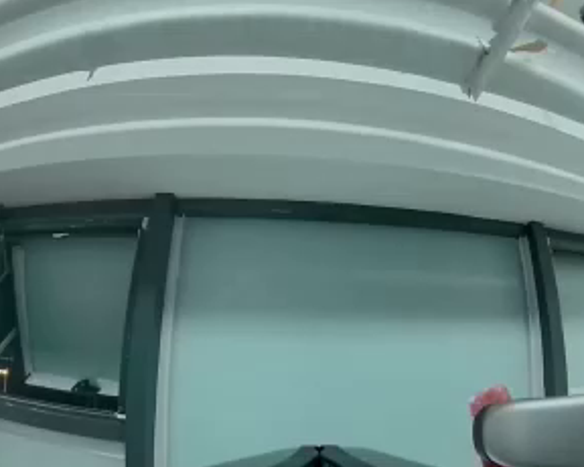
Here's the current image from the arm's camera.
Measure how much further back the surface at x=59, y=254 is relative to the surface at x=211, y=76. Tell me briefly. Something like 38.3cm.
Measure how much further back the surface at x=76, y=264 is relative to the surface at x=82, y=417. Tell me briefly. Something like 47.1cm.
Camera-to-surface at x=317, y=301 range? Tell me briefly. 116.5cm or so.
the depth at the surface at x=149, y=240? Tell me briefly. The depth is 116.3cm.
Estimate the true distance between the surface at x=149, y=240 and the surface at x=317, y=301. Tell me briefly. Close to 69.9cm.
What's the depth of the surface at x=130, y=120 in this frame? Tell me briefly. I'd estimate 109.8cm.
